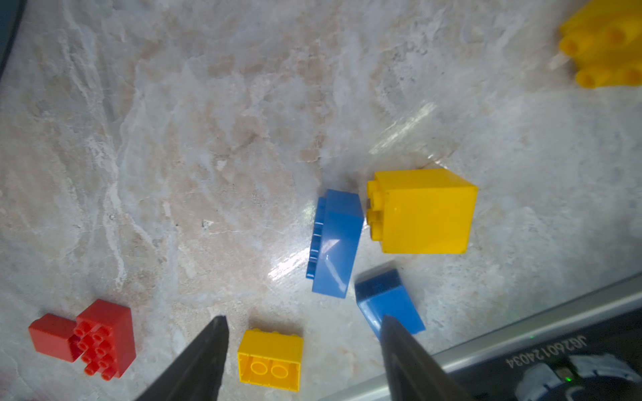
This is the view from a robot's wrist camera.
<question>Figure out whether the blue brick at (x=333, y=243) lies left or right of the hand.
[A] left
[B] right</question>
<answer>[B] right</answer>
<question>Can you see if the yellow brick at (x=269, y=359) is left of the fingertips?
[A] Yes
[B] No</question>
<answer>[A] Yes</answer>
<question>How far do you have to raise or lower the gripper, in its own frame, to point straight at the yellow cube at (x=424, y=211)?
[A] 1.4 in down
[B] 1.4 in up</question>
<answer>[B] 1.4 in up</answer>
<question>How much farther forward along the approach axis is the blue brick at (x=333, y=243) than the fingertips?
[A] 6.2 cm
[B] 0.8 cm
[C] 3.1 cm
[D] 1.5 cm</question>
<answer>[C] 3.1 cm</answer>
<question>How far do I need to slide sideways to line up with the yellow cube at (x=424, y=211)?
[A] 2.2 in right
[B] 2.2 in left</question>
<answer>[A] 2.2 in right</answer>
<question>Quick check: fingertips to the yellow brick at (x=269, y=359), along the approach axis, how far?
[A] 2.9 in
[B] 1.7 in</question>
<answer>[B] 1.7 in</answer>
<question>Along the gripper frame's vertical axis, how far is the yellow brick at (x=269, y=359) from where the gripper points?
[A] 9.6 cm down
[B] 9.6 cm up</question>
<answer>[A] 9.6 cm down</answer>
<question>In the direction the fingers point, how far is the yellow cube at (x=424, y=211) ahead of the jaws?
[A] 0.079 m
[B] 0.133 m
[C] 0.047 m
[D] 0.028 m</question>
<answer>[D] 0.028 m</answer>
